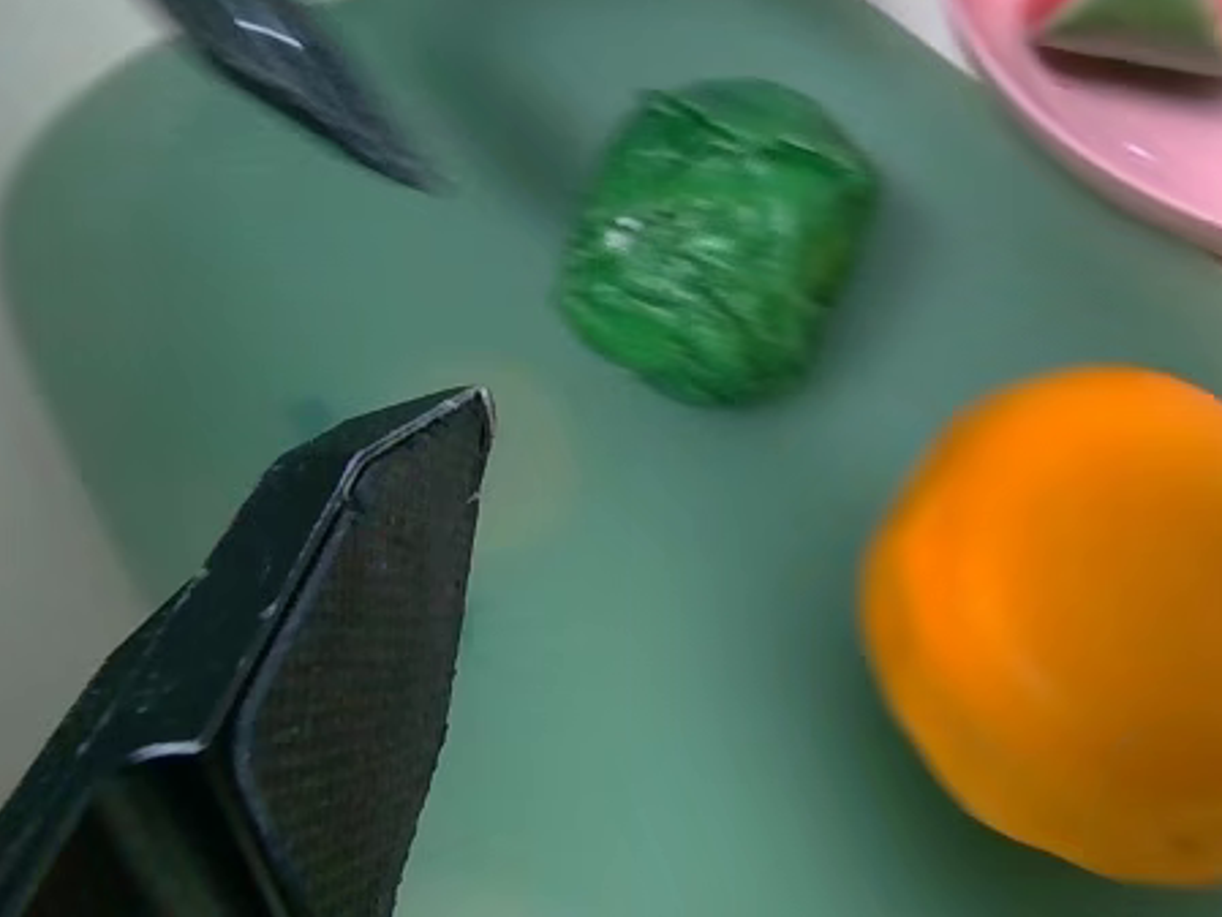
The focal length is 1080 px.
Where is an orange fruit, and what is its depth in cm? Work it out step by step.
Position in the image: (1090, 638)
Opposite edges: (1009, 389), (1174, 884)
Apparent size = sqrt((1174 - 1009)^2 + (884 - 389)^2) = 522 px
Physical size ≈ 6.8 cm
Depth = focal length * physical size / apparent size = 1080 * 6.8 / 522 = 14.1 cm
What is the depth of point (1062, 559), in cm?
14.1
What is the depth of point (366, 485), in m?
0.07
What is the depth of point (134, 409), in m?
0.22
